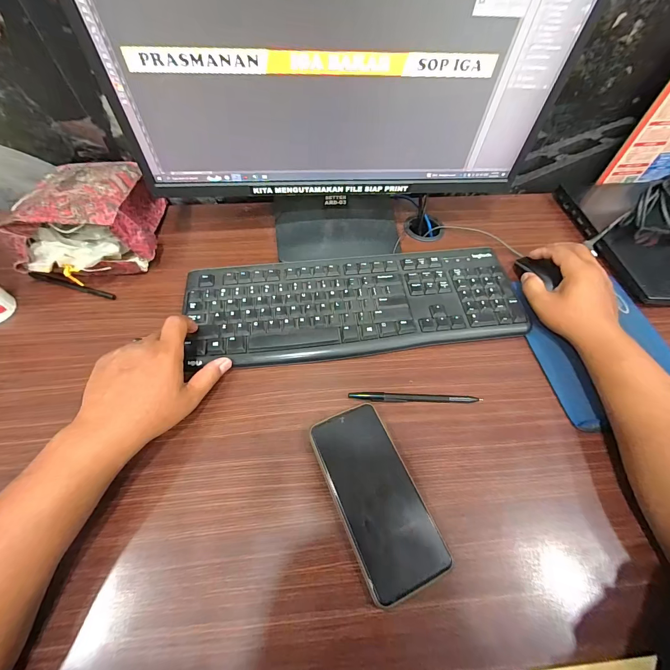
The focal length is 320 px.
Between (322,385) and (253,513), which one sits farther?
(322,385)

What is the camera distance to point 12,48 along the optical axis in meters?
0.38

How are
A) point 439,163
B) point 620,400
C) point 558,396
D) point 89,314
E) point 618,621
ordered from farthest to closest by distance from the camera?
1. point 439,163
2. point 89,314
3. point 558,396
4. point 620,400
5. point 618,621

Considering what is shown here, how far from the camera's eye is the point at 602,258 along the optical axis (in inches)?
19.03

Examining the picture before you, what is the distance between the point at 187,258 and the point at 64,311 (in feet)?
0.56

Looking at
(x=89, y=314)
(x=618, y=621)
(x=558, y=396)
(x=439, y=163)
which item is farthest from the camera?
(x=439, y=163)

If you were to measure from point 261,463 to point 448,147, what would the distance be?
24.62 inches

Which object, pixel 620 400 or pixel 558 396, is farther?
pixel 558 396

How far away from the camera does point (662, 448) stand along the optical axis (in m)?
0.29

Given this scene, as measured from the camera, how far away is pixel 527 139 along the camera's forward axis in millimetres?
410

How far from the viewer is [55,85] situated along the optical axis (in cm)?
40.5

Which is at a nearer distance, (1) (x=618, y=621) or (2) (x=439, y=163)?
(1) (x=618, y=621)

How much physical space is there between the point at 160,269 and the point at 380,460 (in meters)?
0.40

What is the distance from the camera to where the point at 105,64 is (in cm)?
31.3

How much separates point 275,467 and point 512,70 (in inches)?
19.55

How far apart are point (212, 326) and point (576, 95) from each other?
24.52 inches

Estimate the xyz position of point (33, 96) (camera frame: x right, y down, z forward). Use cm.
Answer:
(-39.3, -31.1, 41.4)

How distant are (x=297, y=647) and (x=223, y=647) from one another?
60 mm

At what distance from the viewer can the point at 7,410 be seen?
358mm

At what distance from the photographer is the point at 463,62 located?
13.34 inches

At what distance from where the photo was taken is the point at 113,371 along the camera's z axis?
0.967 ft

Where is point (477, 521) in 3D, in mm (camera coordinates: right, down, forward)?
(136, 179, 305)

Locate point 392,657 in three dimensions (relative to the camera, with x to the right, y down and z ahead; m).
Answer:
(0.045, 0.256, 0.253)
